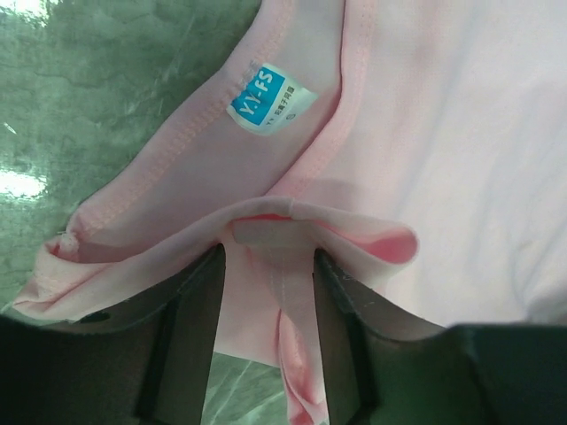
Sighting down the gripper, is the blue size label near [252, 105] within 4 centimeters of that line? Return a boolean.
false

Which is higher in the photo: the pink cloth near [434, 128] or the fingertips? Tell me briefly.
The pink cloth near [434, 128] is higher in the photo.

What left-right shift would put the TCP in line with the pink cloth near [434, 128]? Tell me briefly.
8.9 centimeters right.

